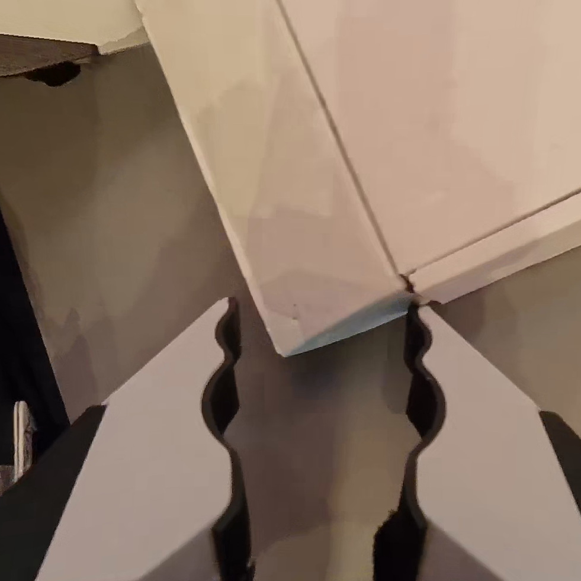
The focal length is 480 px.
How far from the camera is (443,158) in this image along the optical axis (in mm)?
123

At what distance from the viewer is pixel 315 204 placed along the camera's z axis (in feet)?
0.47

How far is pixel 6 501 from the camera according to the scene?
0.07 metres

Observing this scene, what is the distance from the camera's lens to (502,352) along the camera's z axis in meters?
0.16

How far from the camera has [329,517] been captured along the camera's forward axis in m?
0.18

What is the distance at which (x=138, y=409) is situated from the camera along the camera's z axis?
3.60 inches

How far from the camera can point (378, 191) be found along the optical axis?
13.2cm

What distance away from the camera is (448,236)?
0.12 meters
